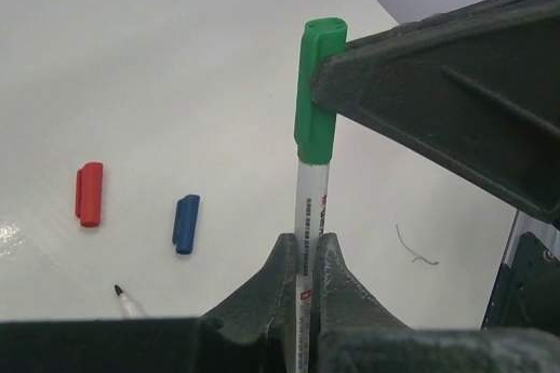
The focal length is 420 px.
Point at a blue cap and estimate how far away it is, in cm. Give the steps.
Location: (187, 205)
Opposite edges: (181, 253), (189, 195)
Size in pixels = sqrt((189 - 181)**2 + (253 - 195)**2) = 59 px
Physical size ~ 4.1 cm
Distance = focal length * physical size / size in pixels = 420 * 4.1 / 59 = 29.2 cm
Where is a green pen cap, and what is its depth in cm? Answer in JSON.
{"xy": [323, 38], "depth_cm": 11.5}
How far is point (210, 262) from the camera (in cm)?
28.9
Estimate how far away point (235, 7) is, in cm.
42.6
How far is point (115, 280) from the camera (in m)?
0.251
